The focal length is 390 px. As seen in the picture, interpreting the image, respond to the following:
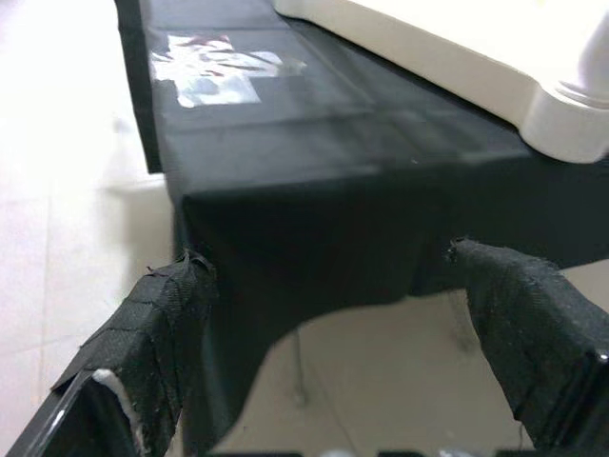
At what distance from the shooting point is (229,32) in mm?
408

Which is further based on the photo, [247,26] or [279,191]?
[247,26]

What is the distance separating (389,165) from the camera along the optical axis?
260 millimetres

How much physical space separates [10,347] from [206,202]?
2.752 ft

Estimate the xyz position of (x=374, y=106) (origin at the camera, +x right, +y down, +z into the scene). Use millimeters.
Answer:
(57, -101, 314)

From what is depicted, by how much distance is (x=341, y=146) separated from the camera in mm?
268

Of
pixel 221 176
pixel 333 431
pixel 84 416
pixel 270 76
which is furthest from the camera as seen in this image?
pixel 333 431

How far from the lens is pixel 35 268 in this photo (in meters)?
0.930

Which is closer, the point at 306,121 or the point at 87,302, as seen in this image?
the point at 306,121

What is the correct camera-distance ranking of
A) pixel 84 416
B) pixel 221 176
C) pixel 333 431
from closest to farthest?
1. pixel 84 416
2. pixel 221 176
3. pixel 333 431

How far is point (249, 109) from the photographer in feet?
0.963

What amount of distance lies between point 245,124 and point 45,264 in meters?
0.911

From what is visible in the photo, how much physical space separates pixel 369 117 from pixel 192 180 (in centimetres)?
15.1

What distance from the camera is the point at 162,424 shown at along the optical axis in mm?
73

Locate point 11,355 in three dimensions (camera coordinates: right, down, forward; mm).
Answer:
(-606, 263, 783)

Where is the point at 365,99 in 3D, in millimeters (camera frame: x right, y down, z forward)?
(51, -109, 321)

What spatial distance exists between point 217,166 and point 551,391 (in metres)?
0.211

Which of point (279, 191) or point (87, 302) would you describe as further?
point (87, 302)

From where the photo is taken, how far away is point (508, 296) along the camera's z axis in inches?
3.17

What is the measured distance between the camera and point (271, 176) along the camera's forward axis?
0.241m

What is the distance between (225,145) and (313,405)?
684 mm

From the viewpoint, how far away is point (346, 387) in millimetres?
821

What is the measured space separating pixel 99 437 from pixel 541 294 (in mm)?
83
